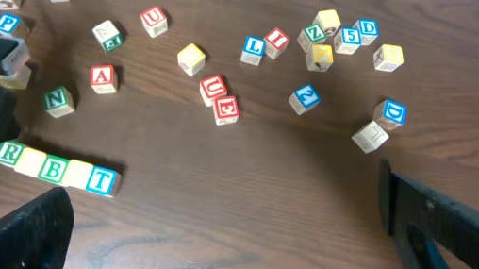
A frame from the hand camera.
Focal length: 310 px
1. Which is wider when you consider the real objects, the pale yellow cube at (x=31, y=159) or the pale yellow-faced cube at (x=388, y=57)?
the pale yellow-faced cube
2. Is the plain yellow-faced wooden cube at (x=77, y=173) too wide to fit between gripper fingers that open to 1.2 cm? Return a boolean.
true
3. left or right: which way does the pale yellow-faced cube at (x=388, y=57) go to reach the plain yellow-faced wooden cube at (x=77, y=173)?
left
